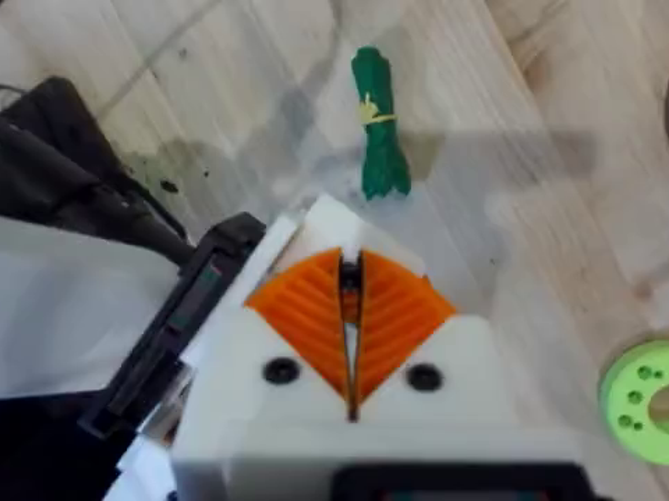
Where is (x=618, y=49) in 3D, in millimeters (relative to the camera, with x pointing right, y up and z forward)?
(187, 133, 333)

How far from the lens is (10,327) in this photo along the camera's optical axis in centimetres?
15.9

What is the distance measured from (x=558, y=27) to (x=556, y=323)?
20.6 centimetres

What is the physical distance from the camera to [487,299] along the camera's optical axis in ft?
1.226

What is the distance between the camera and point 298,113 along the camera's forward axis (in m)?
0.370

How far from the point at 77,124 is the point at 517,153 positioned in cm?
32.5

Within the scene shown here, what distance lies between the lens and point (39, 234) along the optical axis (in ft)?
0.558

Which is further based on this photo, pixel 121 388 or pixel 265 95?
pixel 265 95

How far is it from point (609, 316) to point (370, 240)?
0.817 feet

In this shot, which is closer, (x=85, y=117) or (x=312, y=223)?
(x=312, y=223)

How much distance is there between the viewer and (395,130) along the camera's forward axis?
1.145ft

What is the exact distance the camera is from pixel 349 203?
1.233 feet

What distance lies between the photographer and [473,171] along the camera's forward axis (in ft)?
1.179

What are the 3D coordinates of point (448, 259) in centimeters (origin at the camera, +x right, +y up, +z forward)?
(8.3, -0.7, 37.3)

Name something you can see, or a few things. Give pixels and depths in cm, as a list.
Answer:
- worktop (542,238): 36.1 cm
- white block (326,221): 19.4 cm

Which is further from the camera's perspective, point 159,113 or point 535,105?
point 159,113

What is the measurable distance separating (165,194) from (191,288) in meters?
0.221

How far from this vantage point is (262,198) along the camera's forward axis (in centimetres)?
38.4
